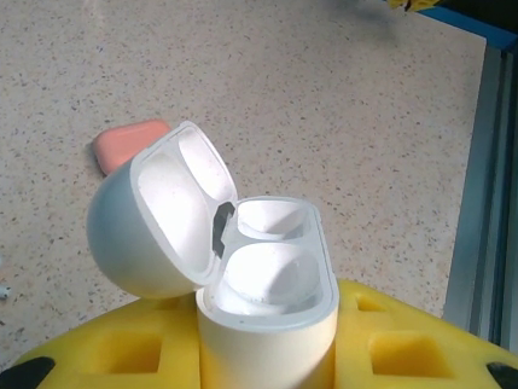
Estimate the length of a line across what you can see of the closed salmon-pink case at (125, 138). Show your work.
Real size ≈ 5.1 cm
Endpoints: (97, 159), (152, 120)
Apparent size = √((152 - 97)² + (159 - 120)²) = 67 px
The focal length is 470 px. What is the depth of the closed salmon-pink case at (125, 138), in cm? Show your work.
Distance from the camera = focal length · real size / apparent size = 470 · 5.1 / 67 = 35.8 cm
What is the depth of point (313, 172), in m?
0.383
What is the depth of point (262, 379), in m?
0.062
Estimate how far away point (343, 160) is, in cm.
39.9
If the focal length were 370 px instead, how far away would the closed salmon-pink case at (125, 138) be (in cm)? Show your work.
Distance from the camera = focal length · real size / apparent size = 370 · 5.1 / 67 = 28.2 cm
